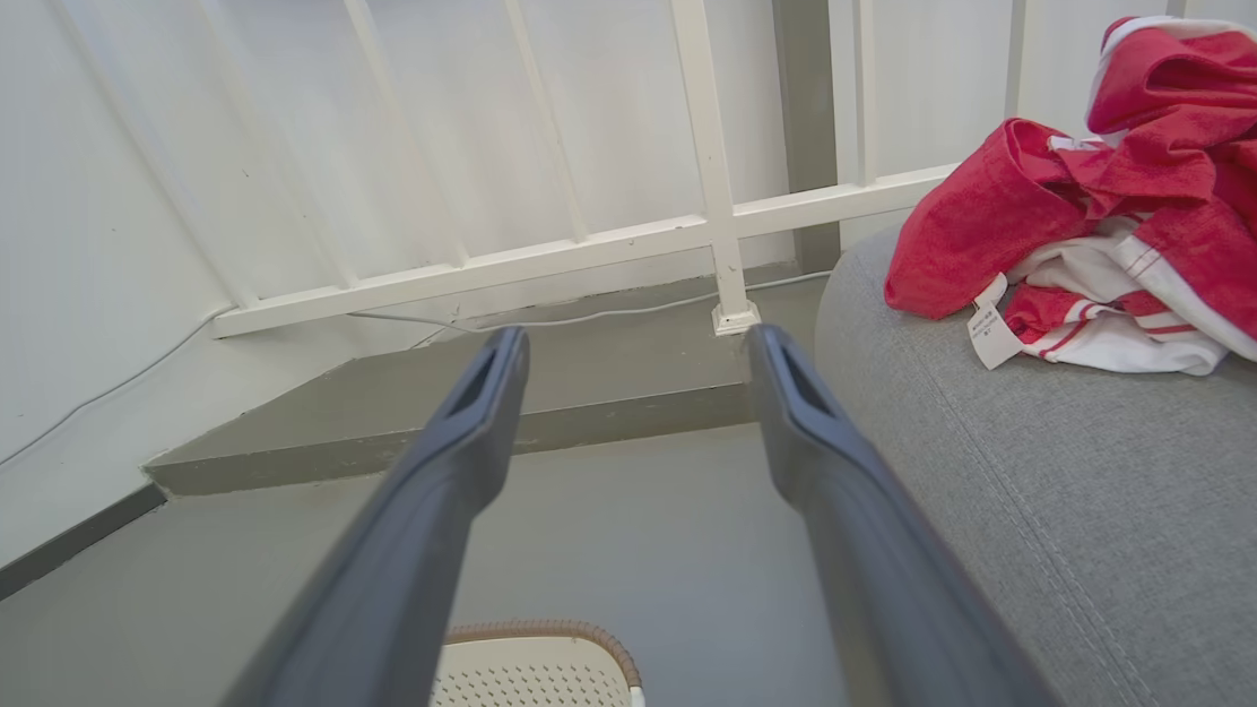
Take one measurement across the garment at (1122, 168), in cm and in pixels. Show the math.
True span ≈ 17.9 cm
Endpoints: (1111, 369), (1131, 19)
Apparent span = sqrt((1131 - 1111)^2 + (369 - 19)^2) = 351 px
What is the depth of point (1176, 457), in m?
0.23
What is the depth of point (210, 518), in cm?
87.6
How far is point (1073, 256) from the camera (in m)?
0.29
